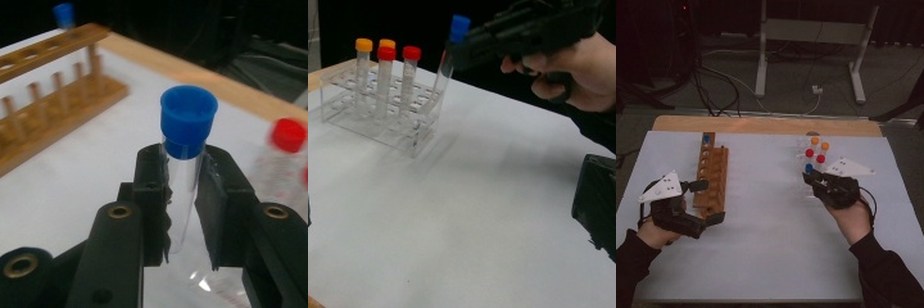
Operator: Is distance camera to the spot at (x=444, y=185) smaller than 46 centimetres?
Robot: Yes
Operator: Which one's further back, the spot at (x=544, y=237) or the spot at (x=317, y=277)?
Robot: spot at (x=544, y=237)
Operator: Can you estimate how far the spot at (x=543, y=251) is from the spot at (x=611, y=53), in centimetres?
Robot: 20.3
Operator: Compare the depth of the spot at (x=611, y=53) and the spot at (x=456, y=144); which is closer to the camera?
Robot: spot at (x=611, y=53)
